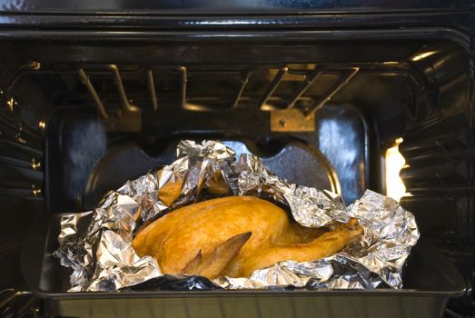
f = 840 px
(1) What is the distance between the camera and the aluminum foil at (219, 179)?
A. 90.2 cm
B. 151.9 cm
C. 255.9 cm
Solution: A
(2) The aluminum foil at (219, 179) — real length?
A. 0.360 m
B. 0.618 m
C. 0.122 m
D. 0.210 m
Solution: A
